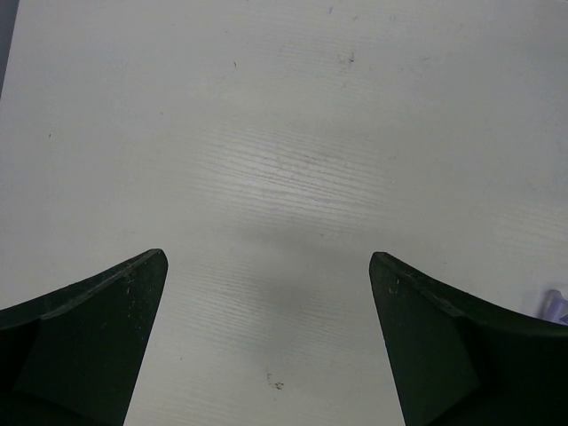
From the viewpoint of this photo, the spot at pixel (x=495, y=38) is 27 centimetres away.
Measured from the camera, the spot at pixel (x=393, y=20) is 28 centimetres away.
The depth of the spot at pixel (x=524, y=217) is 27 centimetres.
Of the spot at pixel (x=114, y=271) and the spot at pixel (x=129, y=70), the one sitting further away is the spot at pixel (x=129, y=70).
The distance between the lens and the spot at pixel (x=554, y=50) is 27 centimetres.
